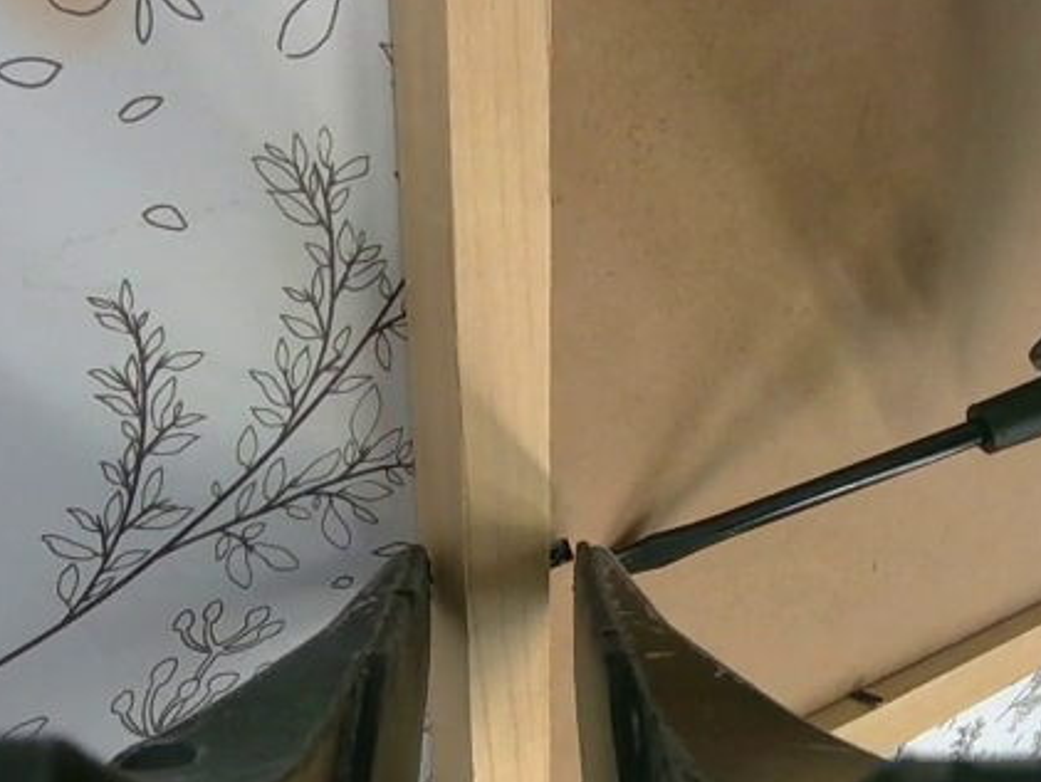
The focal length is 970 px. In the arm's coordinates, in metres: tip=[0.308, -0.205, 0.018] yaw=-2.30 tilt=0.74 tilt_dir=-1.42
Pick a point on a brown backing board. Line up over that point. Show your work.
Brown backing board: at (879, 100)
Where the gripper would land: (498, 576)
Gap right in the picture ≈ 0.079 m
Gap up in the picture ≈ 0.071 m
Picture right, in the arm's axes = (cos(yaw), sin(yaw)) = (cos(-2.30), sin(-2.30)) = (-0.666, -0.746)
Picture up, in the arm's axes = (-sin(yaw), cos(yaw)) = (0.746, -0.666)
Move = gap right × picture right + gap up × picture up = 0.079 × (-0.666, -0.746) + 0.071 × (0.746, -0.666) = (0.000, -0.106) m
Target = tip + move = (0.308, -0.205) + (0.000, -0.106) = (0.308, -0.311) m
Distance to move = √(0.000² + (-0.106)²) = 0.106 m
Already lined up (within 0.02 m)? 0.106 ≥ 0.02, so no
